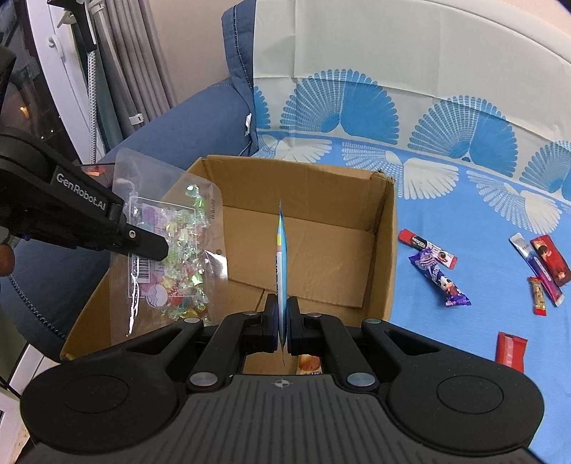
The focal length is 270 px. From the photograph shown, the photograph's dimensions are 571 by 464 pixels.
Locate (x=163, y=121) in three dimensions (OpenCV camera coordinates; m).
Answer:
(-0.231, -0.224, 0.442)

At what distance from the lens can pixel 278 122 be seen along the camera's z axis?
1.861 feet

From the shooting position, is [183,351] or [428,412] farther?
[183,351]

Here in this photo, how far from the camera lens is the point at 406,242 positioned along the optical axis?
1.234 ft

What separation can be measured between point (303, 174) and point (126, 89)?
26.11 inches

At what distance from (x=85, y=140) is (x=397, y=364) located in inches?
45.43

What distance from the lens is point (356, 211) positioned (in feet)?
1.160

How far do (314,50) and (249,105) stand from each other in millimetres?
191

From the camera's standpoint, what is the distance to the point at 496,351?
241 mm

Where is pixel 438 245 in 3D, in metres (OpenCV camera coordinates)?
(0.240, 0.010, 0.367)

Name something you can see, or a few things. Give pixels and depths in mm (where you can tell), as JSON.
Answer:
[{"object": "red packet", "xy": [510, 349]}, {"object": "blue fan-print cloth", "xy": [464, 221], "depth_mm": 389}, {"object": "open cardboard box", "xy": [314, 200], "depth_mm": 366}, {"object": "thin blue packet", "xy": [282, 246]}, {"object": "clear candy bag", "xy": [171, 242]}]

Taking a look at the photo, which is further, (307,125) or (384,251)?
(307,125)

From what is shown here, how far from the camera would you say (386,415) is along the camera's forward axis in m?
0.043

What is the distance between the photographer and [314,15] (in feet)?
1.307

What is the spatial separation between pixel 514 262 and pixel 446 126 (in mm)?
298

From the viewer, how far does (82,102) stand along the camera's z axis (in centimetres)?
68.6

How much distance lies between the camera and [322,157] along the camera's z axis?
1.809 ft

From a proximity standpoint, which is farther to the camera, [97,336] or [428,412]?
[97,336]
